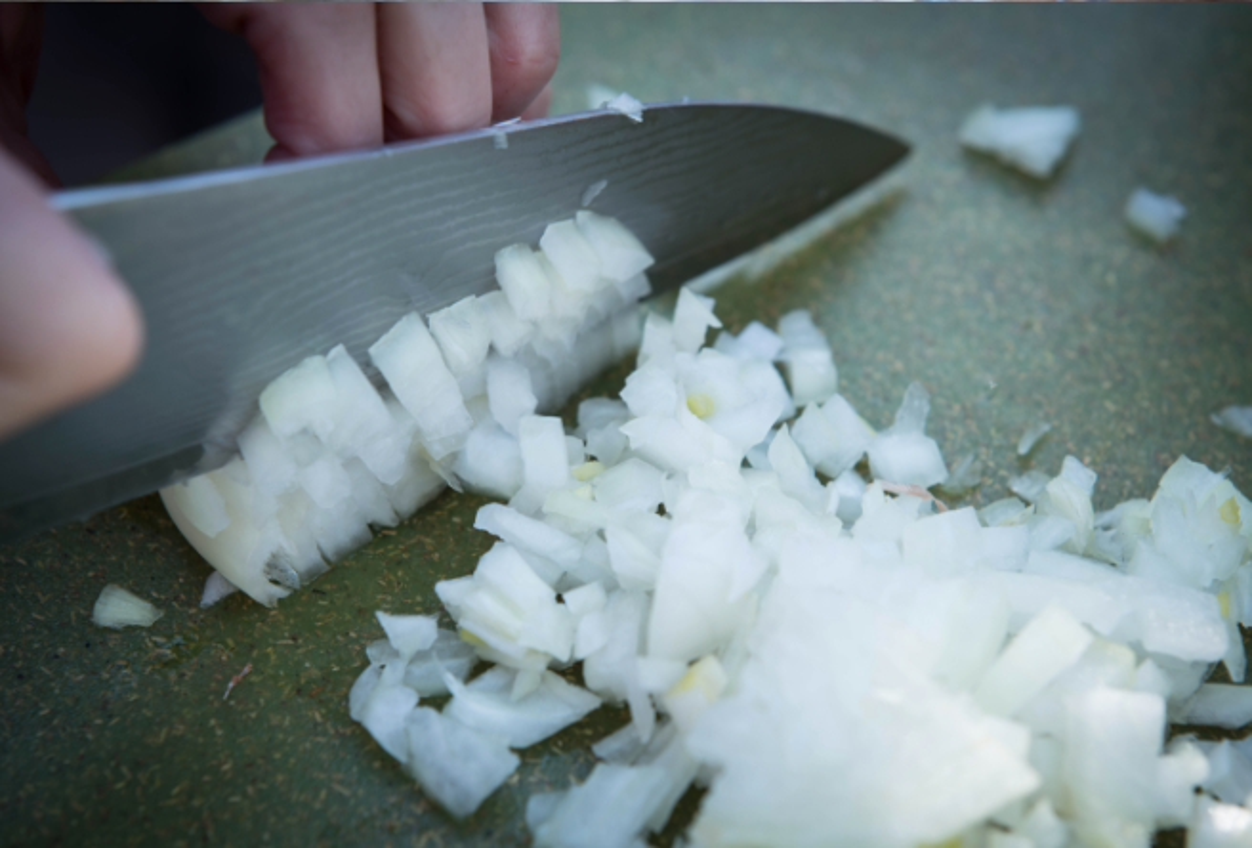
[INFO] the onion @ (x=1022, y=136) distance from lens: 6 inches
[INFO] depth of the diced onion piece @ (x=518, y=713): 4 inches
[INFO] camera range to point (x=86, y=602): 4 inches
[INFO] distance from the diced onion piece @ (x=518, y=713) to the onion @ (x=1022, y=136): 5 inches
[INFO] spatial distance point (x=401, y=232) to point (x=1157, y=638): 3 inches
